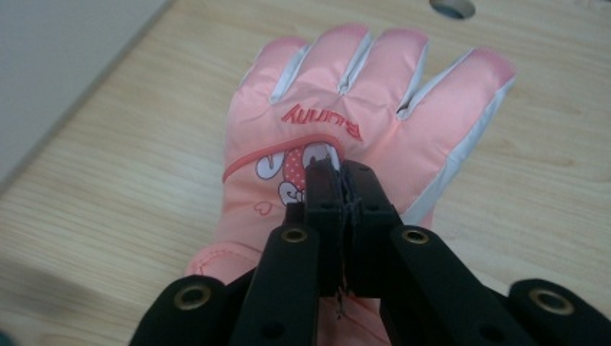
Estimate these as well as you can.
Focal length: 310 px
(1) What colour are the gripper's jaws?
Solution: Black
(2) From where the camera sits, does the pink glove located at (375,92) lie nearer than the spot at pixel (430,234)? (Y/N)
Solution: N.
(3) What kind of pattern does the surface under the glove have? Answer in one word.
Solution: Woodgrain
(4) How far away from the viewer does the spot at pixel (92,38) sit? [m]
Solution: 0.256 m.
(5) How far from the camera would you say the spot at pixel (198,113) is? [m]
Solution: 0.239 m.
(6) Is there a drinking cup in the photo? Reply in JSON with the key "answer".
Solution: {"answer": "no"}
(7) Is distance camera to the spot at pixel (172,136) smaller than 0.4 m? (Y/N)
Solution: Y.
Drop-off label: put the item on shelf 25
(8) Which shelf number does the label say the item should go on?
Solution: The label says the item should go on shelf 25.
